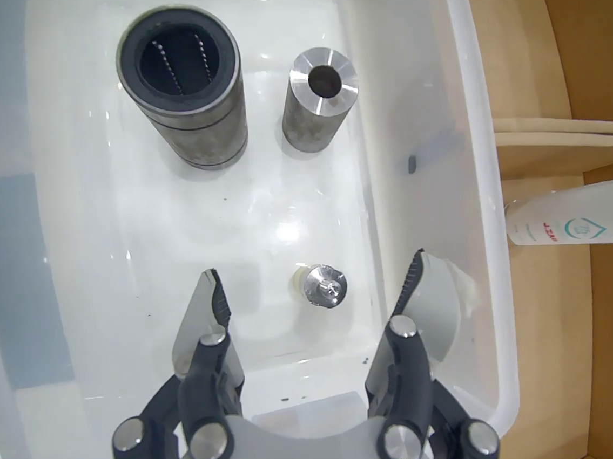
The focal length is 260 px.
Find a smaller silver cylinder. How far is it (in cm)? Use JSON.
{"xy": [318, 99], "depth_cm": 13.4}
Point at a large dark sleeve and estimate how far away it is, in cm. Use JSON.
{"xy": [181, 79], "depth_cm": 13.4}
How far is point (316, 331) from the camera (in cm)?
19.4
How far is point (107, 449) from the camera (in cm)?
16.9
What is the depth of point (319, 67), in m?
0.134
